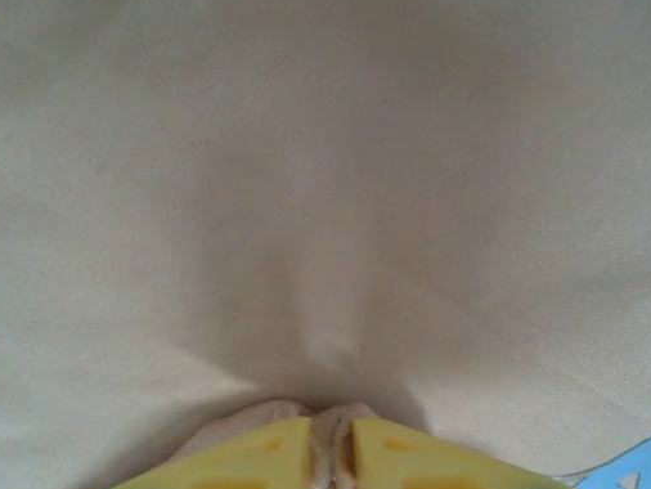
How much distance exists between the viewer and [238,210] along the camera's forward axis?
0.264 feet

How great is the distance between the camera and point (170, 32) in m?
0.068

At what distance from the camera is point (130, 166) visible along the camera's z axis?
0.254 ft

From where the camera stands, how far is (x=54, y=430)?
0.106 m

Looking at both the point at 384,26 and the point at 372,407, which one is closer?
the point at 384,26

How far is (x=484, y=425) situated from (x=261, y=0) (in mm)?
87

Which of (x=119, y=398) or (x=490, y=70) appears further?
(x=119, y=398)

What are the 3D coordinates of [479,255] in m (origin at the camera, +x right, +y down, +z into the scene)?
(0.025, 0.002, 0.083)

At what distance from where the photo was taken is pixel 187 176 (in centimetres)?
7.8

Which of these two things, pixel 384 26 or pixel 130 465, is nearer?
pixel 384 26

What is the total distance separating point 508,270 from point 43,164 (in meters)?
0.076

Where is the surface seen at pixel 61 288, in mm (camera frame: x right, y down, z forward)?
(-47, 8, 89)

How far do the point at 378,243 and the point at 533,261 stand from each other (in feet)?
0.085

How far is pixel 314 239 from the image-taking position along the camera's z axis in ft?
0.271

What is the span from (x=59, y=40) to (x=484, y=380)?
9.0 centimetres

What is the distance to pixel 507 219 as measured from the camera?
80 mm

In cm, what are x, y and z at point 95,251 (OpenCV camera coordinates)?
(-3.9, 0.1, 8.5)

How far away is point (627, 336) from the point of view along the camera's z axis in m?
0.090

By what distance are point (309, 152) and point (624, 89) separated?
4.5 centimetres

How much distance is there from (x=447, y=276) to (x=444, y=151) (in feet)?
0.072

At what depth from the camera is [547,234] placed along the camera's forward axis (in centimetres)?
8.1
